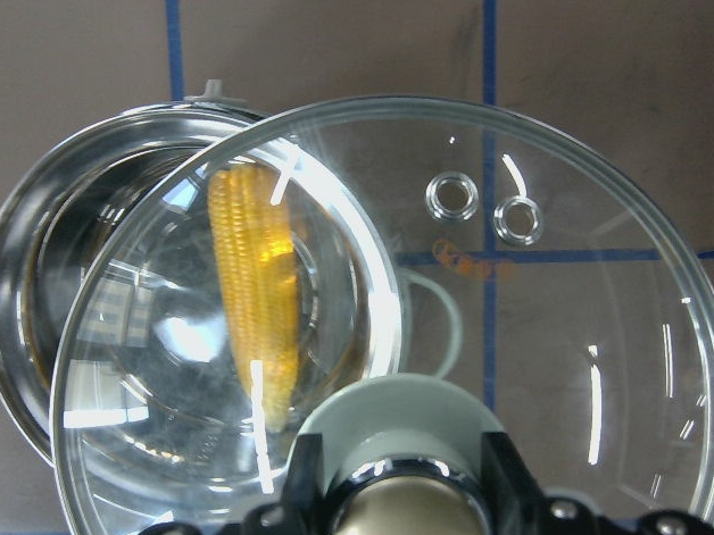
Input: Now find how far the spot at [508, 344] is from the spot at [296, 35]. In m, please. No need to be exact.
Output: 0.30
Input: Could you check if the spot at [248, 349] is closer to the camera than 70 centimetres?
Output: Yes
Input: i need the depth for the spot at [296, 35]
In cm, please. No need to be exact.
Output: 40
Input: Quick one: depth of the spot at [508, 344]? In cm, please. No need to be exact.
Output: 44
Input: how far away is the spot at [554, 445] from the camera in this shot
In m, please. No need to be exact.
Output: 0.44
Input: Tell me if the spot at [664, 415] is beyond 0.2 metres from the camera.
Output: Yes
